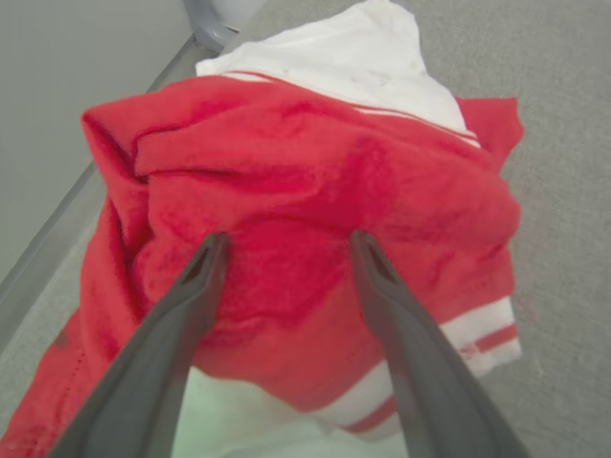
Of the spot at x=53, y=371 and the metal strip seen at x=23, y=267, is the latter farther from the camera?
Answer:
yes
